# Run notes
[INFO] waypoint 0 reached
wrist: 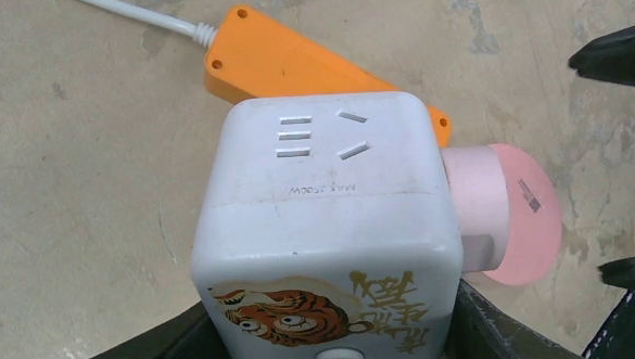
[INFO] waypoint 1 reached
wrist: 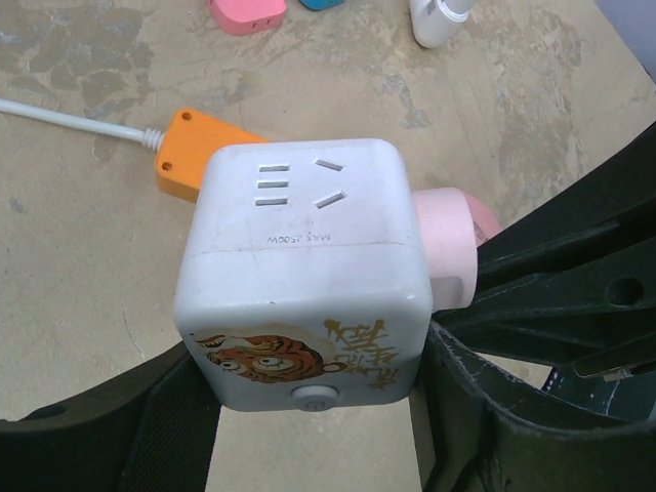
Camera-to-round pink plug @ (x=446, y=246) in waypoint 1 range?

0.12 m.

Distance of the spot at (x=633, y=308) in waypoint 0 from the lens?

0.36 m.

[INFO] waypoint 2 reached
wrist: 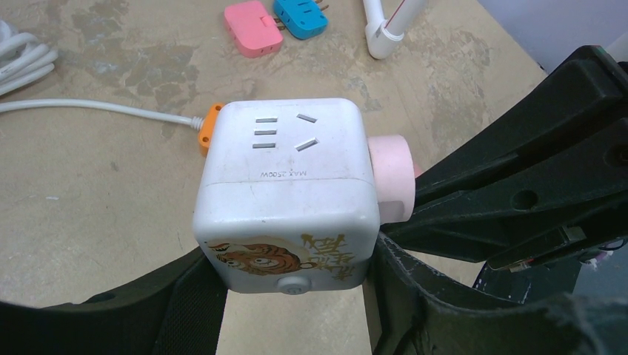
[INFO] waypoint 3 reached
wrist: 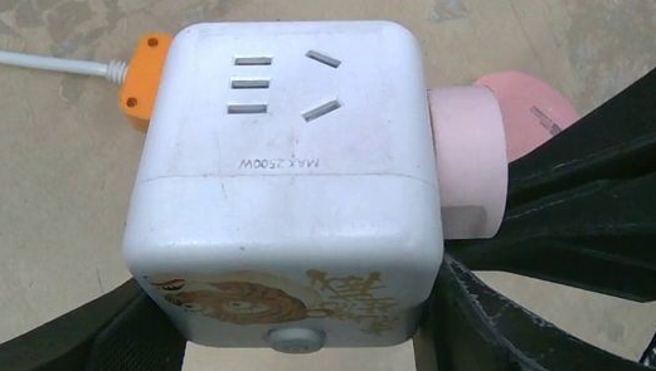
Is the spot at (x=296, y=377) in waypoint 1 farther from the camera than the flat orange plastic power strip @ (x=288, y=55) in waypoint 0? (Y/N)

N.

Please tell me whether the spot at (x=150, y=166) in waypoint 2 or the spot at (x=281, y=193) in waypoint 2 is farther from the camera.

The spot at (x=150, y=166) in waypoint 2.

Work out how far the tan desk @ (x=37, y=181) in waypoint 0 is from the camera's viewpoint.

0.27 m.

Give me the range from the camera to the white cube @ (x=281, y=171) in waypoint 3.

0.10 m.

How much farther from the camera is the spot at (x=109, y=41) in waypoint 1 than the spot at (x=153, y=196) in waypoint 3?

0.21 m.

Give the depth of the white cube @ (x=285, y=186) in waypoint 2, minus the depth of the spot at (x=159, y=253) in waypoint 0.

-0.18 m.

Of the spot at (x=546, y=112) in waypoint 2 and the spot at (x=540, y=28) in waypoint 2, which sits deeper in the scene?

The spot at (x=540, y=28) in waypoint 2.

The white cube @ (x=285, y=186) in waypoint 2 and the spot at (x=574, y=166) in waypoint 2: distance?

0.11 m.

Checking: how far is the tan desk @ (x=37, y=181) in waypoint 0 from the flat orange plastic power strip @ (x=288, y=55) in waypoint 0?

0.15 m.

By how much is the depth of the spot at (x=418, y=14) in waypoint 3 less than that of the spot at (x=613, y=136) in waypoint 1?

0.13 m.

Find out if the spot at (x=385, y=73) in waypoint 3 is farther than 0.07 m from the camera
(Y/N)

Y.

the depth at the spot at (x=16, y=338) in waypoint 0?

0.25 m.

